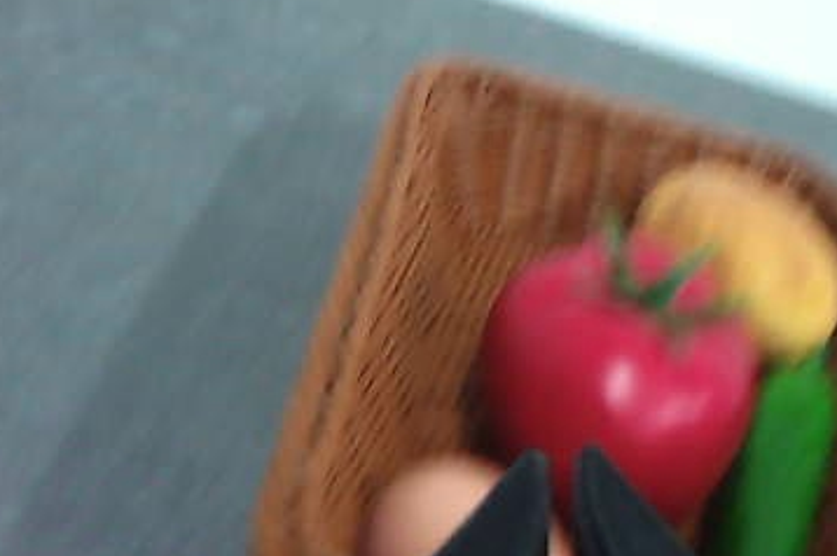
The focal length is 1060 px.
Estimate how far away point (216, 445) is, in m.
0.313
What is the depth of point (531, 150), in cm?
44.8
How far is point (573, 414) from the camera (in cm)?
28.3
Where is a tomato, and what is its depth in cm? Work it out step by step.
Pixel: (616, 363)
Edge pixels: (482, 367), (753, 384)
Span in the image = √((753 − 482)² + (384 − 367)²) = 272 px
Real span ≈ 7.8 cm
Depth = focal length × real span / span in the image = 1060 × 7.8 / 272 = 30.4 cm
